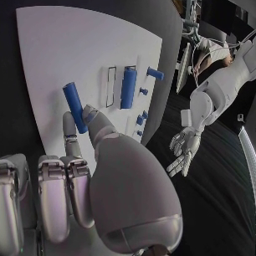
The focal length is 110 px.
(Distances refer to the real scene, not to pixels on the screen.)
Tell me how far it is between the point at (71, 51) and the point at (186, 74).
Going straight from the point at (71, 51) to the point at (186, 74) covers 2.254 m.

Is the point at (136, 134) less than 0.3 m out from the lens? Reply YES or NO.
NO

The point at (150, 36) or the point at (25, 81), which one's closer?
Comparing how far the point at (25, 81) and the point at (150, 36) are from the camera, the nearer is the point at (25, 81).

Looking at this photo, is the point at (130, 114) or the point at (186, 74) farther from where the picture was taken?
For the point at (130, 114) versus the point at (186, 74), the deeper object is the point at (186, 74).

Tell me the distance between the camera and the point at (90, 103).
The z-distance from the camera to the point at (90, 103) is 0.171 m.

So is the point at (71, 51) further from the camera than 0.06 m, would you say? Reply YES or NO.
YES

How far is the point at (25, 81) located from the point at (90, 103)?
As the crow flies, the point at (25, 81) to the point at (90, 103) is 0.102 m.

